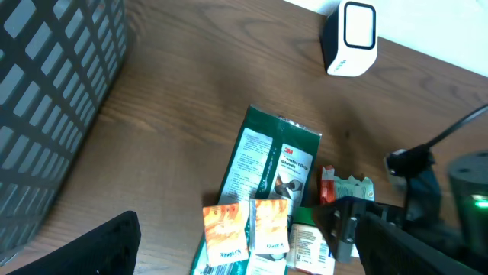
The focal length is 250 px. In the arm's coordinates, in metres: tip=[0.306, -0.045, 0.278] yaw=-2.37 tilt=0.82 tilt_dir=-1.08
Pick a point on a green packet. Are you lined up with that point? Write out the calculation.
Green packet: at (270, 166)
Where the gripper would land if it went straight down: (188, 221)
Offset right in the picture ≈ 0.123 m
Offset up in the picture ≈ 0.087 m
Picture right, in the arm's axes = (cos(yaw), sin(yaw)) = (cos(-2.37), sin(-2.37)) = (-0.717, -0.697)
Picture up, in the arm's axes = (-sin(yaw), cos(yaw)) = (0.697, -0.717)
Move = offset right × picture right + offset up × picture up = 0.123 × (-0.717, -0.697) + 0.087 × (0.697, -0.717) = (-0.028, -0.148) m
New position = tip + move = (0.306, -0.045) + (-0.028, -0.148) = (0.278, -0.193) m
Length of the move = √((-0.028)² + (-0.148)²) = 0.151 m
Lined up (within 0.02 m)? 0.151 ≥ 0.02, so no
